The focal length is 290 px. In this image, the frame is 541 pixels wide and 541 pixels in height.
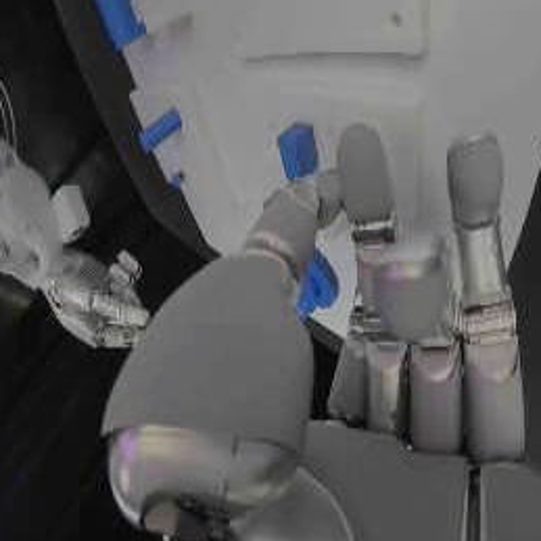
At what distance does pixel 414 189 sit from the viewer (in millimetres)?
121

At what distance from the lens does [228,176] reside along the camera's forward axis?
23.8 centimetres

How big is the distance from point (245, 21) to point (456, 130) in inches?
4.46

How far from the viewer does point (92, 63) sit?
335 mm

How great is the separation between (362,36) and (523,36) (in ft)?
0.20

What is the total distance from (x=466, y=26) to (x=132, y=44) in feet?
0.91

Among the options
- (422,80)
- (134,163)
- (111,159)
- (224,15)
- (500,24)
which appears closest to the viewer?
(500,24)

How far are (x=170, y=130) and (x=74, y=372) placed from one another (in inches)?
48.00

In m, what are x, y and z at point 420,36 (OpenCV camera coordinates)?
(0.051, -0.068, 0.079)

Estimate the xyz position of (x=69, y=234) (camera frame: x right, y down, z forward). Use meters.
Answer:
(-0.229, -0.030, 0.284)

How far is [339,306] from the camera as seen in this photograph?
0.23 m

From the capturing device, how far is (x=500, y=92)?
7.3 centimetres

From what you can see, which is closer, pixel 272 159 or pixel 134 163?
pixel 272 159

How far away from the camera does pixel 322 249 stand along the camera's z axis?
20.7cm

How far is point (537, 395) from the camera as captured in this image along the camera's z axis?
13.6 centimetres

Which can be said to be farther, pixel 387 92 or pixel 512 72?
pixel 387 92

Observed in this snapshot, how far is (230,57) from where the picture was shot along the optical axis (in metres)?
0.15

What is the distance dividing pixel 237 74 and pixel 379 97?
3.65 inches

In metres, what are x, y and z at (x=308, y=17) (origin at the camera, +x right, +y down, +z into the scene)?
(0.013, -0.088, 0.105)

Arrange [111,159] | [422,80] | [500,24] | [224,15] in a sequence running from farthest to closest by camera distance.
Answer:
[111,159]
[224,15]
[422,80]
[500,24]

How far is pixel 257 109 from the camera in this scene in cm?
16.6

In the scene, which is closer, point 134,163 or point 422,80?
point 422,80
